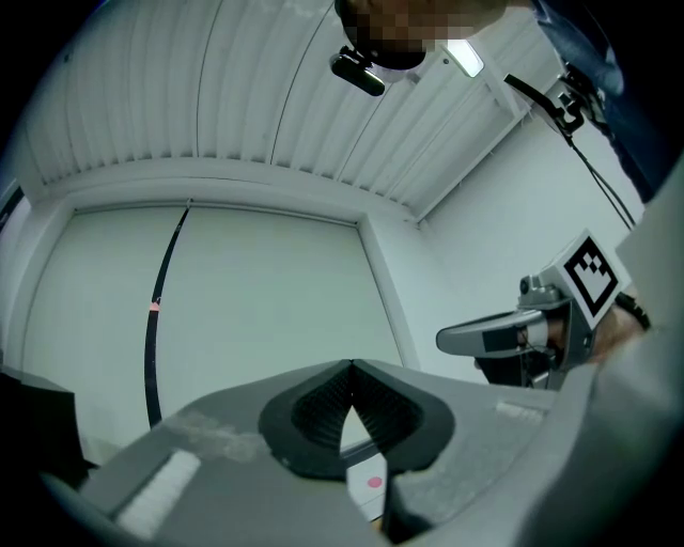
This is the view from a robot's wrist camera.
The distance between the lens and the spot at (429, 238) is 207 cm.
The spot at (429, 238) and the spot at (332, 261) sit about 151 cm from each other.
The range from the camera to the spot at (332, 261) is 139 cm.
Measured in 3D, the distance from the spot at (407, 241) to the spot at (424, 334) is 106 cm.
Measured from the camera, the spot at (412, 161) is 149 cm away.
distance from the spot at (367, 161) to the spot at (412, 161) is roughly 53 cm
